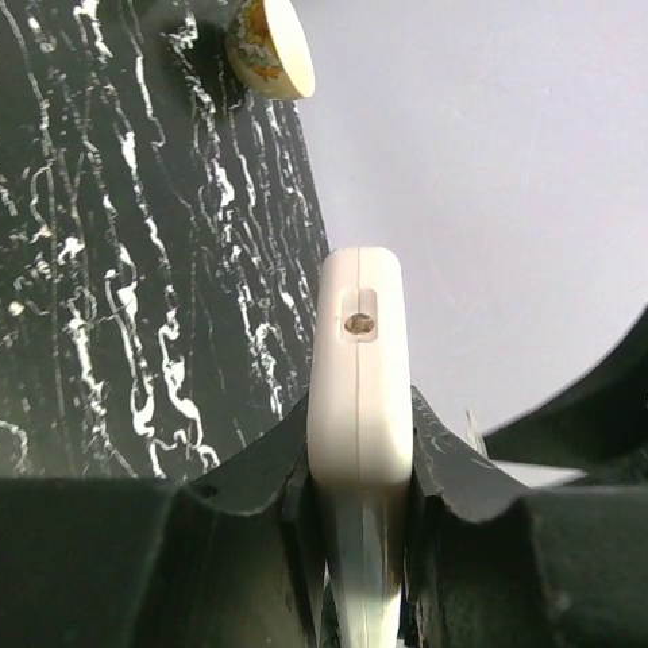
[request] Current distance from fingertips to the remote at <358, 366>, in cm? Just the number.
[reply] 6.3
